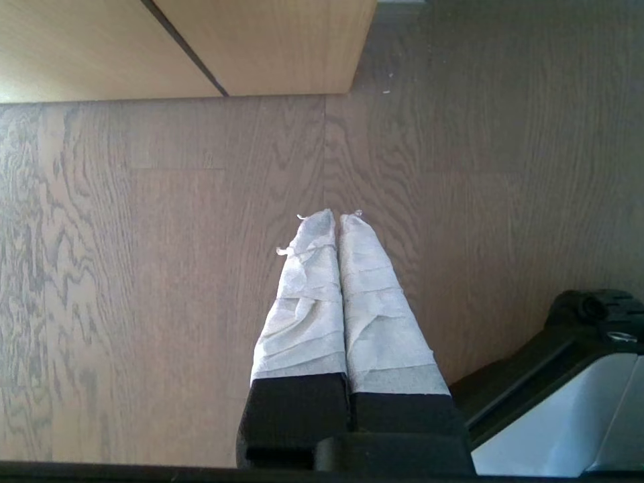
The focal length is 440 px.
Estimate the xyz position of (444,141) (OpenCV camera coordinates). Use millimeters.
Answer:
(159, -130, 583)

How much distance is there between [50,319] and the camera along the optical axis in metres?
0.589

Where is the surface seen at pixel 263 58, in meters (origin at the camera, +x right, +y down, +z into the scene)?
(-0.055, -0.172, 0.407)

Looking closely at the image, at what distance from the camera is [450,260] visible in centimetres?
59.8

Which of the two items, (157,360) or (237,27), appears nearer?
(237,27)

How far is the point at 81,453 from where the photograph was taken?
61.2 centimetres

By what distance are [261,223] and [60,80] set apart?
0.285 m

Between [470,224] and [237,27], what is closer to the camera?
[237,27]

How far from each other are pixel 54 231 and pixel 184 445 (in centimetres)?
35.5

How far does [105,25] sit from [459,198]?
452 mm

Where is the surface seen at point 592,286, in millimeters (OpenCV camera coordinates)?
(360, 61, 607)

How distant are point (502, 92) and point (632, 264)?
287mm

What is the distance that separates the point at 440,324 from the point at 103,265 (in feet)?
1.547

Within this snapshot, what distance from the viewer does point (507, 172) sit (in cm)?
59.0

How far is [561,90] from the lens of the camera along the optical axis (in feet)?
1.912

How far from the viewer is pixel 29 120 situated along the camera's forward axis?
56.2cm

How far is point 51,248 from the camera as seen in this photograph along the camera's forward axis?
0.580m

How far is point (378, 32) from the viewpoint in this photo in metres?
0.569

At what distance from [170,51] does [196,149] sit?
207 millimetres

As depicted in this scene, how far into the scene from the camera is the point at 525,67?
57.8cm

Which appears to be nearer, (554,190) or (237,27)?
(237,27)
